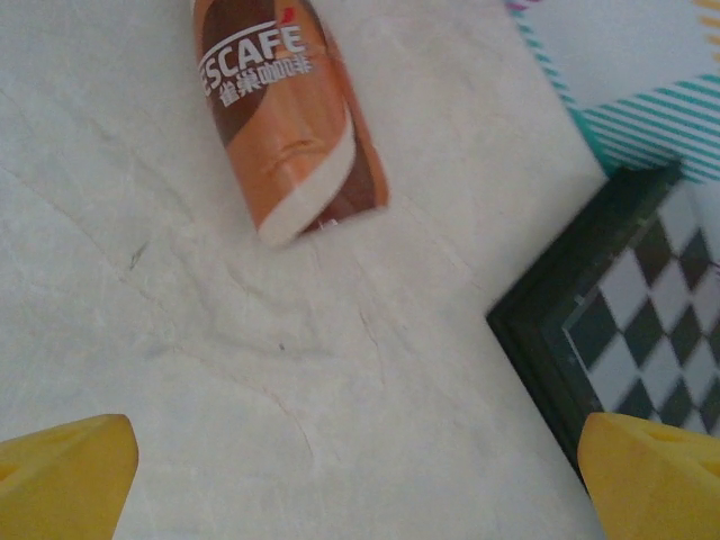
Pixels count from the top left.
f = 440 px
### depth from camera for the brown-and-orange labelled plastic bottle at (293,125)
About 15.6cm.

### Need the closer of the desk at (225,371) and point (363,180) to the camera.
Going with point (363,180).

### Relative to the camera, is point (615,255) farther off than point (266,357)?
yes

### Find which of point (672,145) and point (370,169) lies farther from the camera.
Point (672,145), it's more distant.

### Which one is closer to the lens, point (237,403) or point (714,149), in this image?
Point (237,403) is nearer.

